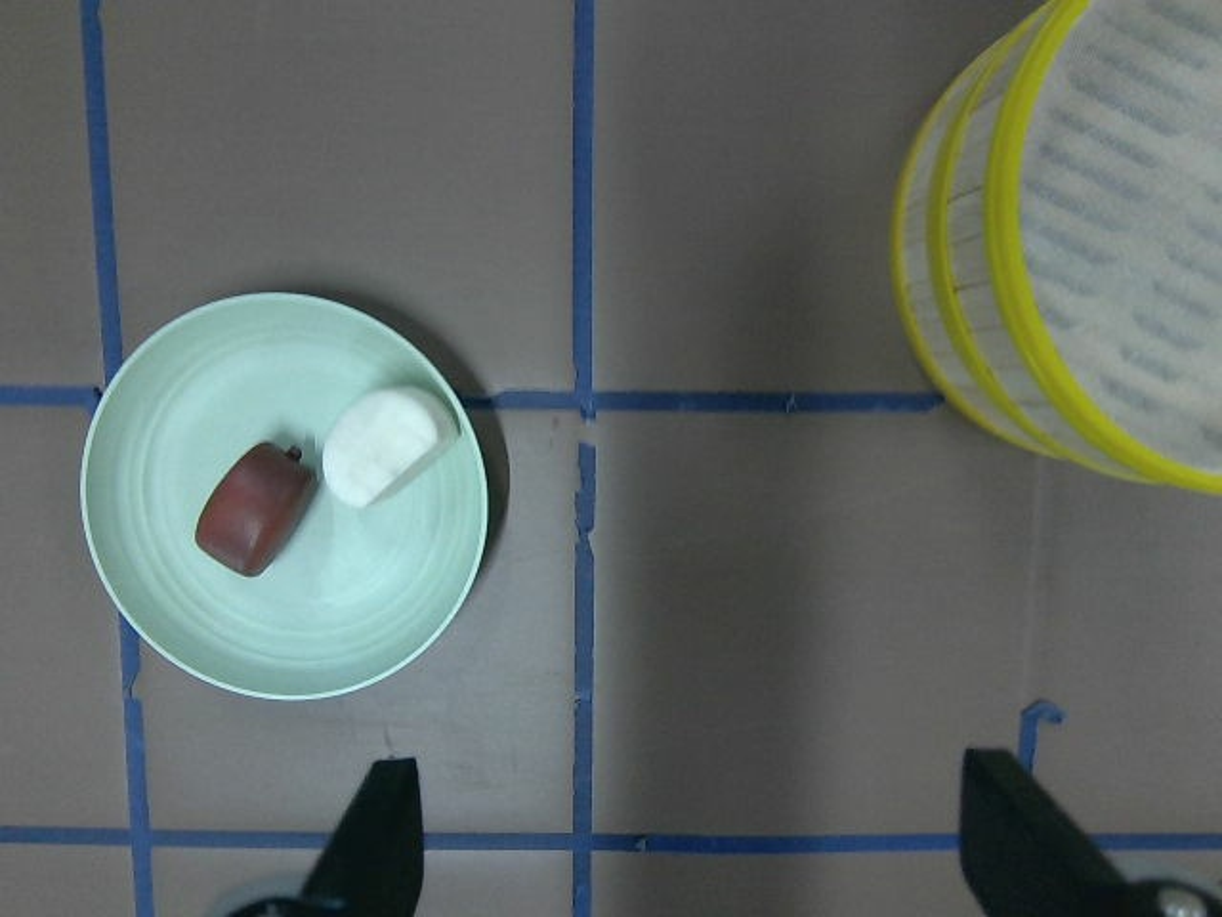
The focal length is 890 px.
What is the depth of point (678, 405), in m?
0.458
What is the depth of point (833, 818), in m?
0.490
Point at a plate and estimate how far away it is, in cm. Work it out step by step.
Position in the image: (367, 583)
Endpoints: (81, 496), (485, 496)
Size in pixels = 485 - 81 = 404 px
Physical size ≈ 19.8 cm
Distance from the camera = focal length * physical size / size in pixels = 890 * 19.8 / 404 = 43.6 cm
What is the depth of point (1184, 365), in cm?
35.5
